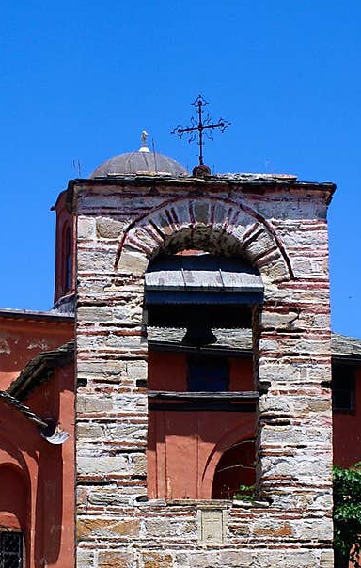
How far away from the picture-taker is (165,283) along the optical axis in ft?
47.3

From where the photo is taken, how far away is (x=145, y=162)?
123 ft

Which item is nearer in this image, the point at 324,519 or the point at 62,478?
the point at 324,519

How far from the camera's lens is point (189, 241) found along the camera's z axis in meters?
14.6

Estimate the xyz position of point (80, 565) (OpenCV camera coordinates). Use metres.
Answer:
(-1.00, 2.80, 13.08)

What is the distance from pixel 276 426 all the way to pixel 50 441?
386 inches

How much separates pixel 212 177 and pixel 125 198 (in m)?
0.98

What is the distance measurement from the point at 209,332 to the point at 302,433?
7.81ft

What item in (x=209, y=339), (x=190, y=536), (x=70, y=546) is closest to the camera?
(x=190, y=536)

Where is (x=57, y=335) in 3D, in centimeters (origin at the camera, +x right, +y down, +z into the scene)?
(-267, 111, 2892)

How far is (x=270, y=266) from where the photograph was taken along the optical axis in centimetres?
1438

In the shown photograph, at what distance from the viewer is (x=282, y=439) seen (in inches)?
543

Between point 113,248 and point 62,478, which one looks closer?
point 113,248

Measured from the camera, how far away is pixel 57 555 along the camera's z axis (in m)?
22.6

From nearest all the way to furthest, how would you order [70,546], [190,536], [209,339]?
1. [190,536]
2. [209,339]
3. [70,546]

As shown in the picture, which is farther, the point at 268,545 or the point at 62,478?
the point at 62,478

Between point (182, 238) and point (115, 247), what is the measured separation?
792 mm

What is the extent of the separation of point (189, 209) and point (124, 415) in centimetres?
237

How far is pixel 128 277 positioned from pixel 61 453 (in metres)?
9.66

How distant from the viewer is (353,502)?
21291mm

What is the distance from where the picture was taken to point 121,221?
46.8 ft

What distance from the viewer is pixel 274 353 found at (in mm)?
14097

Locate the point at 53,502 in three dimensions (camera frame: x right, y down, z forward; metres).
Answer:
(-2.21, 3.79, 22.88)
